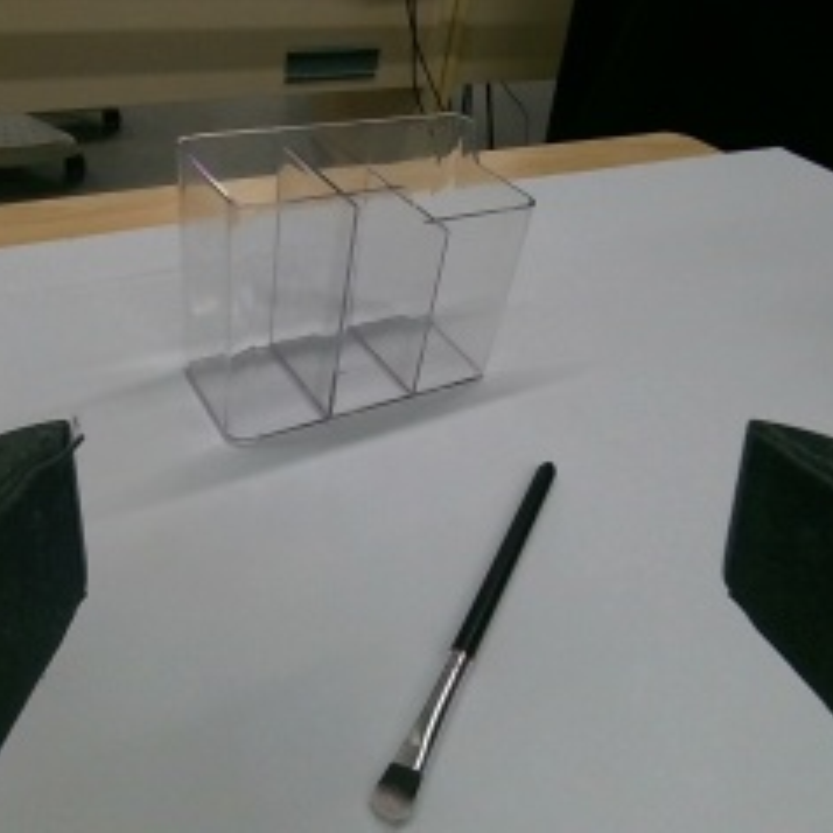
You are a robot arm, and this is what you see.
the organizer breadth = 13.1 centimeters
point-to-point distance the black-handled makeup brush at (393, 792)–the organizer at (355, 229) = 17.2 centimeters
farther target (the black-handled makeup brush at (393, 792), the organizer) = the organizer
